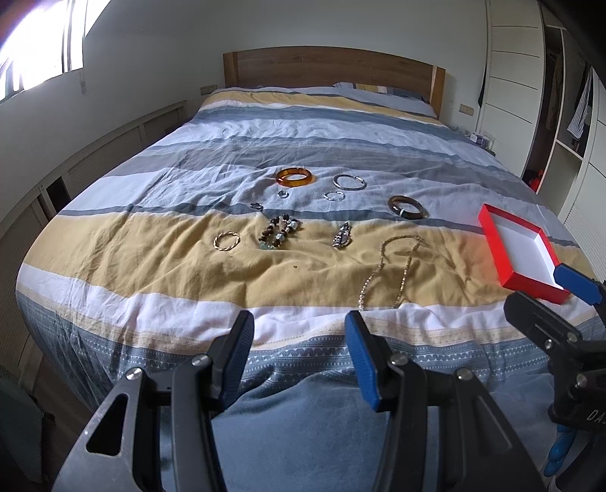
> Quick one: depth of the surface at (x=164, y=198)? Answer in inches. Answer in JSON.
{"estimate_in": 16.2}
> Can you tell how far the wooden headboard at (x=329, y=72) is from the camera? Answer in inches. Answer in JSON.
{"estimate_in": 55.8}
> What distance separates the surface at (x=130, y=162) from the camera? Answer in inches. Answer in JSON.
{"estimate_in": 23.9}
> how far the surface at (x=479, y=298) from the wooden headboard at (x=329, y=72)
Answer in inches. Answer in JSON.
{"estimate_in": 75.2}
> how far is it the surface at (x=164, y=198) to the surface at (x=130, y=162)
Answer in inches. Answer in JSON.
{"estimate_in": 16.6}
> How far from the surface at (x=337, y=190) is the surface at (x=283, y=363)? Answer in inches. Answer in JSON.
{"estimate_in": 13.9}
